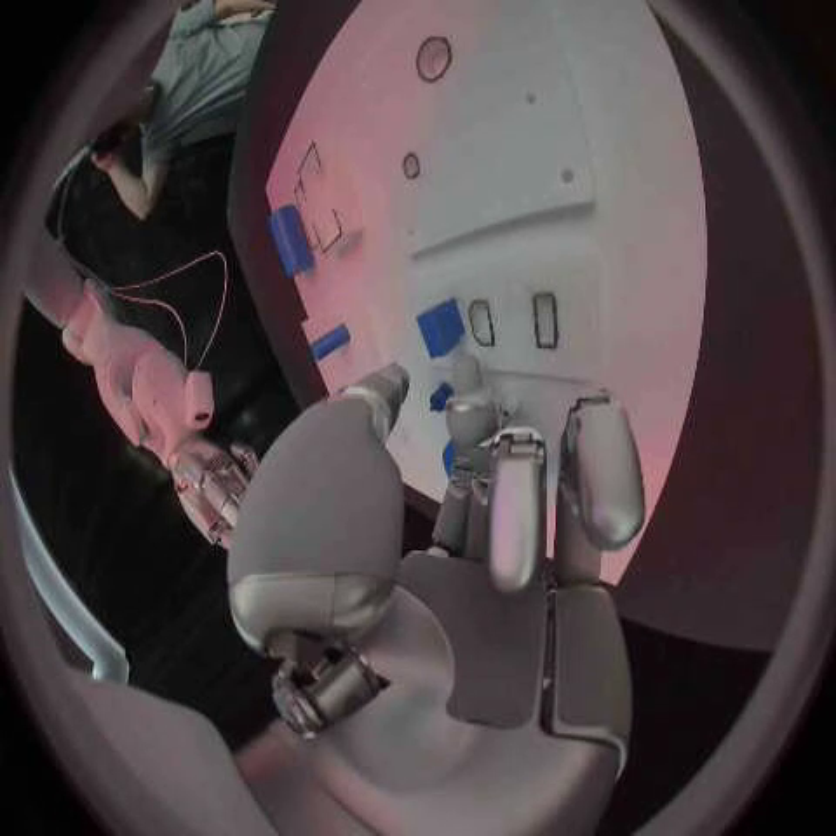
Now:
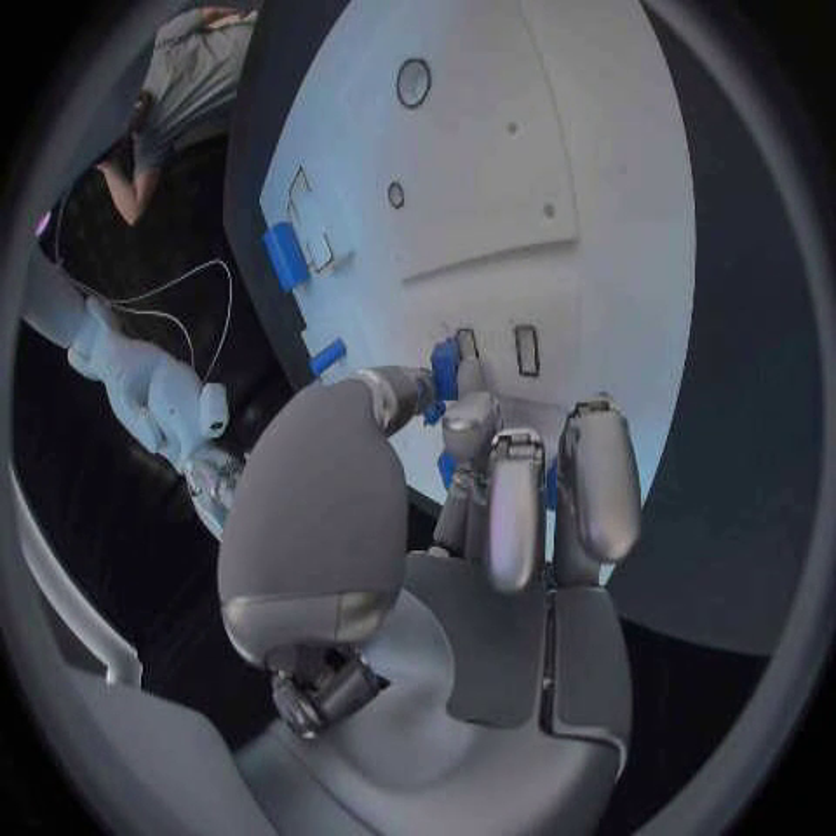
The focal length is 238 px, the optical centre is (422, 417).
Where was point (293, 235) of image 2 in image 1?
[299, 218]
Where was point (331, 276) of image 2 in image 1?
[337, 257]
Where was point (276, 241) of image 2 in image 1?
[280, 224]
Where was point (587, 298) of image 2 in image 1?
[605, 266]
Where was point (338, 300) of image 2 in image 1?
[343, 282]
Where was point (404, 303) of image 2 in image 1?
[414, 280]
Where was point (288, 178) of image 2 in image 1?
[297, 159]
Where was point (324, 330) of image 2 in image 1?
[327, 315]
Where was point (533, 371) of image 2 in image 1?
[551, 343]
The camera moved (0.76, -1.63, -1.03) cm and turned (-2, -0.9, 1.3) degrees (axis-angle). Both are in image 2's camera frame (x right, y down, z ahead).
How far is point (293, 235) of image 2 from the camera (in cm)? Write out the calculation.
In image 1: (299, 218)
Lens distortion: too large to triangulate
Estimated depth ≈ 19.7 cm
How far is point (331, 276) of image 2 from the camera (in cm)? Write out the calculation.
In image 1: (337, 257)
Lens distortion: too large to triangulate
Estimated depth ≈ 19.9 cm
